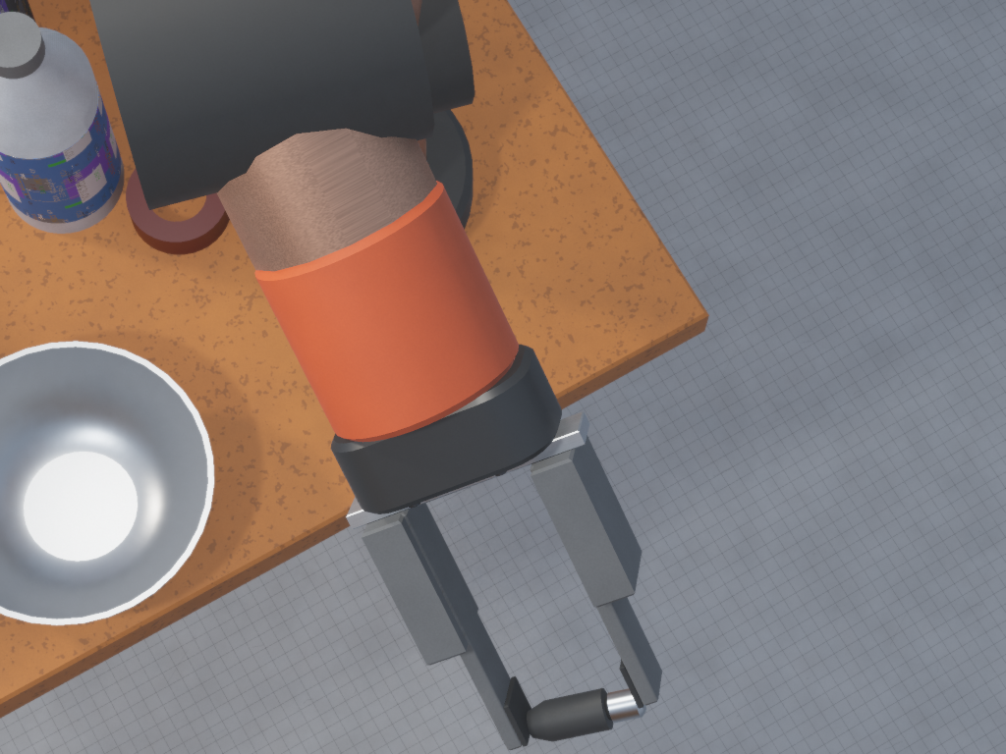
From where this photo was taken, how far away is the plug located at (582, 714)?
0.91m.

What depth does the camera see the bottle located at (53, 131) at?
1.22m.

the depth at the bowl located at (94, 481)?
1.29m.

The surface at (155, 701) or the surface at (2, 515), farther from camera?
The surface at (155, 701).

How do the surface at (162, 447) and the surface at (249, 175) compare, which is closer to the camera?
The surface at (249, 175).

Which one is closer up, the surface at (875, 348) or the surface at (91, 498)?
The surface at (91, 498).

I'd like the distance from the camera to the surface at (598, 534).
0.87m.

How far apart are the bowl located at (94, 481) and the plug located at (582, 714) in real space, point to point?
0.46m.

